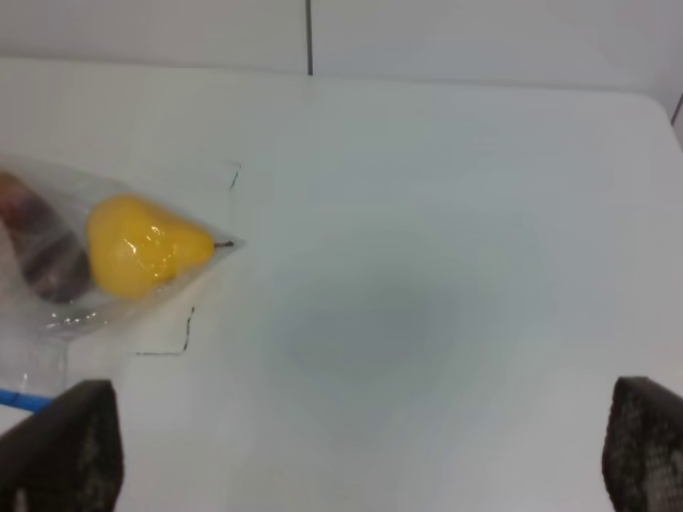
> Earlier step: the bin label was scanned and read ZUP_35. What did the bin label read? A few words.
ZUP_35
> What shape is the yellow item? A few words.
Rounded, tapering to a stem
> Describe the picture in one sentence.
A clear plastic bag holding a yellow pear and something dark reddish-brown lies at the left of a mostly empty white table, with dark gripper fingers at the bottom corners.
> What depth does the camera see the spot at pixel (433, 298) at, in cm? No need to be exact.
~49cm
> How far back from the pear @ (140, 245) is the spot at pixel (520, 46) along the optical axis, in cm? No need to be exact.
~19cm
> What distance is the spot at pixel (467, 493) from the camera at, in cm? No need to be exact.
~39cm
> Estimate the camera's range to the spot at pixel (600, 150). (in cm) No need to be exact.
~62cm
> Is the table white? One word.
Yes
